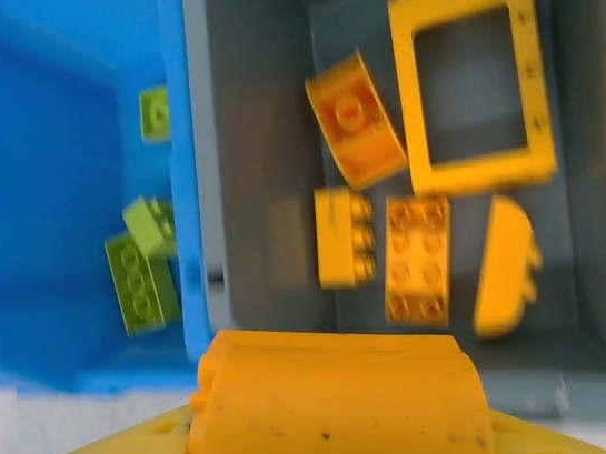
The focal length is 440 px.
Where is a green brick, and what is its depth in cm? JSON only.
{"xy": [147, 295], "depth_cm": 28.2}
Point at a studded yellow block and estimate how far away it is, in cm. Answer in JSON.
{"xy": [416, 221], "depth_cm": 22.5}
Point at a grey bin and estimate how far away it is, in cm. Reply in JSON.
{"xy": [589, 354], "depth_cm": 18.3}
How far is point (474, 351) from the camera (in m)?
0.207
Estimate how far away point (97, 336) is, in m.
0.279
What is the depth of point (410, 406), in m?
0.062
